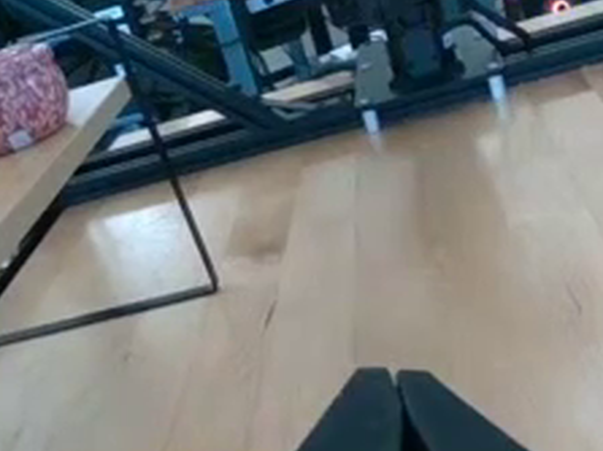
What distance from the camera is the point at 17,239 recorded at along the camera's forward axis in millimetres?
338

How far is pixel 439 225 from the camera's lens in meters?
0.547

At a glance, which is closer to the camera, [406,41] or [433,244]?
[433,244]

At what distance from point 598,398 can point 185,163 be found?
1.641 feet

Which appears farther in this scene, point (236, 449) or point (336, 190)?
point (336, 190)

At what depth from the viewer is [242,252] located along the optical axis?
1.969ft

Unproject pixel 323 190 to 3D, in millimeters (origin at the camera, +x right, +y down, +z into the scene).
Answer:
(16, -26, 655)

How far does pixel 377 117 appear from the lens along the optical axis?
2.436 feet

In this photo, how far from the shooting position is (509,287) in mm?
457

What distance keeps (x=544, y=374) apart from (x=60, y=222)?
511mm

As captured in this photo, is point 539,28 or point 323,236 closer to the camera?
point 323,236

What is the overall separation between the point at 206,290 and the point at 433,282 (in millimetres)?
155

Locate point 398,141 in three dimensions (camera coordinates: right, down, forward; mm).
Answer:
(77, -66, 699)

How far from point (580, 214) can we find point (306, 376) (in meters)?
0.189

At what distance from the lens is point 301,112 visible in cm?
76.8

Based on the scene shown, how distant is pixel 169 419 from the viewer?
44.5cm

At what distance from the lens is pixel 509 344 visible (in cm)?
41.3

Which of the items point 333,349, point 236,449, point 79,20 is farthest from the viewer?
point 79,20

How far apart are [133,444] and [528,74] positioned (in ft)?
1.521

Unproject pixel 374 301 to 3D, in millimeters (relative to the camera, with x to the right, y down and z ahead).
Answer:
(41, 43, 489)

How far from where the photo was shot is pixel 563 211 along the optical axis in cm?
51.1

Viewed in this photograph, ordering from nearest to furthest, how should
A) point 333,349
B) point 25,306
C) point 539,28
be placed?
1. point 333,349
2. point 25,306
3. point 539,28

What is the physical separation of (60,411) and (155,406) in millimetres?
62
